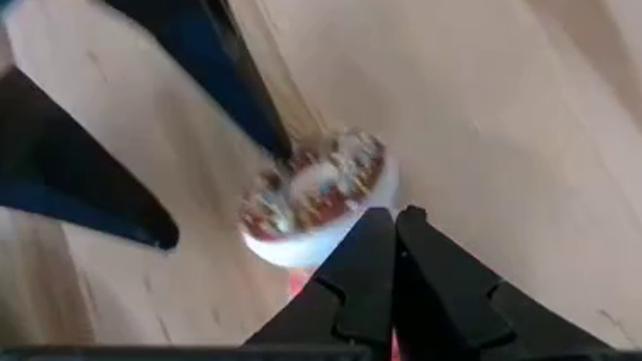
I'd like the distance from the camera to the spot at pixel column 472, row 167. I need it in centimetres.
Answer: 17.7
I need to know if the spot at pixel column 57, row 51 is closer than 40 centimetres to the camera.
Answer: yes
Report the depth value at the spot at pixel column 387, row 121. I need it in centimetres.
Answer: 18.6
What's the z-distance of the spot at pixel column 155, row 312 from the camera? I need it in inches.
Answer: 7.5
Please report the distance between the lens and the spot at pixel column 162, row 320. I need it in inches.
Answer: 7.5
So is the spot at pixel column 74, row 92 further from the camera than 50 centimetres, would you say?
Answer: no
